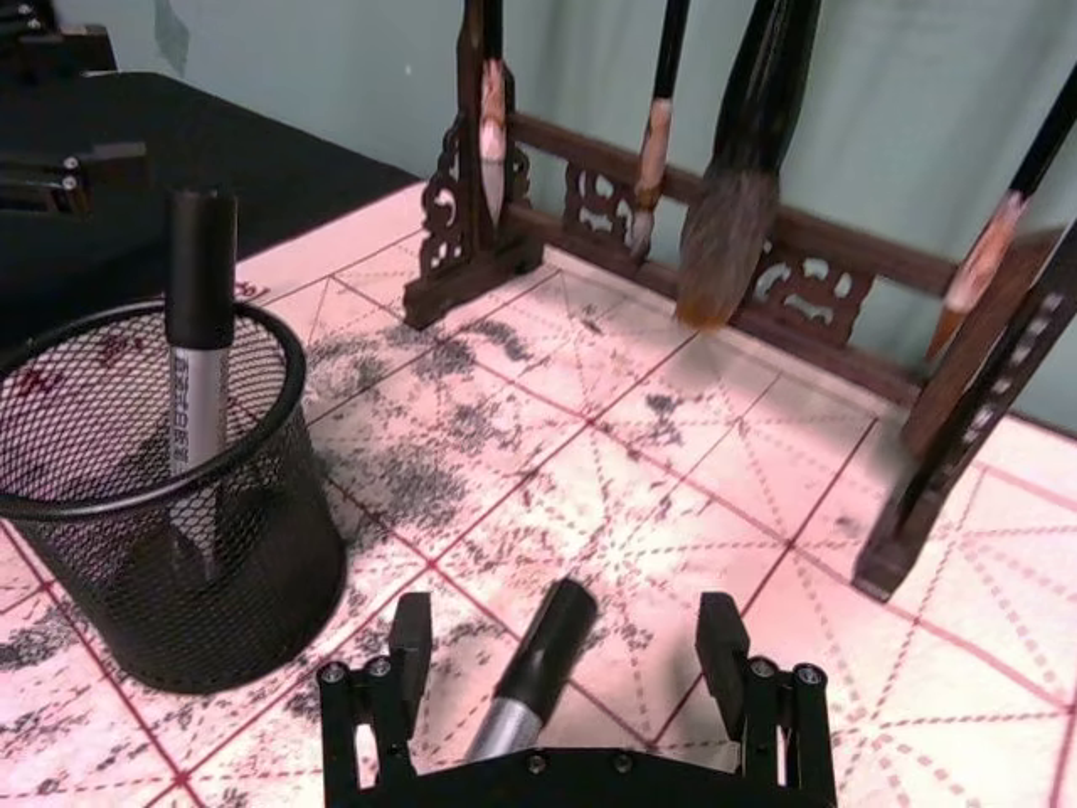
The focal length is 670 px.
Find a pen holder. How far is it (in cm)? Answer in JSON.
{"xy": [170, 507], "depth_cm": 16.3}
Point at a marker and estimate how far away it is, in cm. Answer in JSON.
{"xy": [534, 662], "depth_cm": 20.8}
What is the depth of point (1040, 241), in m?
0.20
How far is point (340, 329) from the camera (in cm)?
36.2
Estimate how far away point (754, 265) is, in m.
0.25
